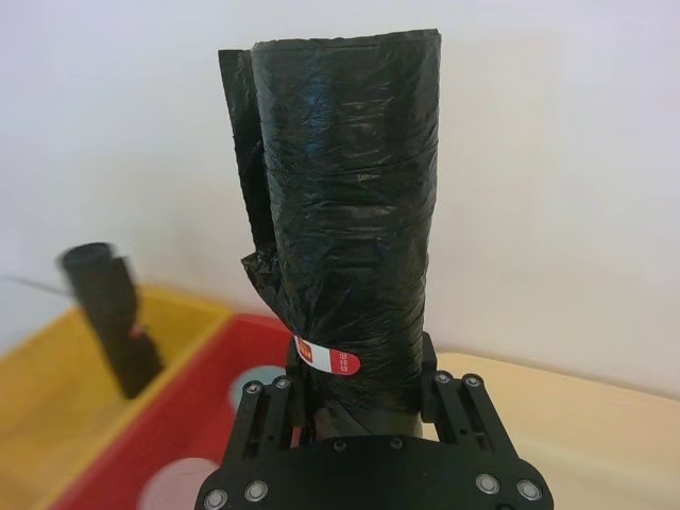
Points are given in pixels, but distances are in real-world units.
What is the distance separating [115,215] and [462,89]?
489 millimetres

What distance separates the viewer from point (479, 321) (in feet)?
1.23

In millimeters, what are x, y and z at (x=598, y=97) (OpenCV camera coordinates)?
(155, -95, 249)

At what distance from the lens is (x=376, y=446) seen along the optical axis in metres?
0.11

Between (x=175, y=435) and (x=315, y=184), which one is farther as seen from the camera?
(x=175, y=435)

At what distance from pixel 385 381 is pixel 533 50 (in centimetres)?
22.7

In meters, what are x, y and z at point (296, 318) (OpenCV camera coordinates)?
(-0.015, 0.021, 0.139)

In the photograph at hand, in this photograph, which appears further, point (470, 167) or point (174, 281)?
point (174, 281)

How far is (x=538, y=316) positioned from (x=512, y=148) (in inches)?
5.65

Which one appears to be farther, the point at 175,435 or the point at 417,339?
the point at 175,435

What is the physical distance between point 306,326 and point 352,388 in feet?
0.09

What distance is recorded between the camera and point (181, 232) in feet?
1.70

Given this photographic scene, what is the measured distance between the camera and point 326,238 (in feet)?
0.38

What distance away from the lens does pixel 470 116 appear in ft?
0.95

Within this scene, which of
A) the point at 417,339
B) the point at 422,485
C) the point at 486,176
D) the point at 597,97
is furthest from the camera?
the point at 486,176

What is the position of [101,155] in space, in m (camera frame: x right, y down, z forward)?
(-0.297, -0.123, 0.512)

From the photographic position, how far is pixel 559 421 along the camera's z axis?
0.34 meters

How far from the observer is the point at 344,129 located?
0.317 feet

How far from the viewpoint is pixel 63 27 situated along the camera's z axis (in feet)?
1.42

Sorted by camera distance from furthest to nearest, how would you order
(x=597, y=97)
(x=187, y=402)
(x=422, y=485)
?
(x=187, y=402) → (x=597, y=97) → (x=422, y=485)

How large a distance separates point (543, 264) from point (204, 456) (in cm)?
32.4

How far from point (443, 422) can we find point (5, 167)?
78.6 centimetres

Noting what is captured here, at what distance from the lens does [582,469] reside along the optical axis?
13.29 inches
